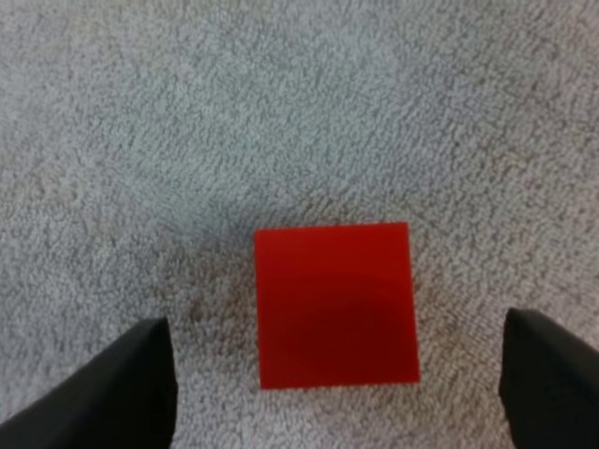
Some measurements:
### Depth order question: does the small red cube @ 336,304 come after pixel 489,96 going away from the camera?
No

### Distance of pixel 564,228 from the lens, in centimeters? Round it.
18

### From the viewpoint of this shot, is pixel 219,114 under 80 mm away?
No

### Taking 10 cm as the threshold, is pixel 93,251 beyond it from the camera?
Yes

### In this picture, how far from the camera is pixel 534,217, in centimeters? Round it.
18

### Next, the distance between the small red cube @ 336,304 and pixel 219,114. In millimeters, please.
80

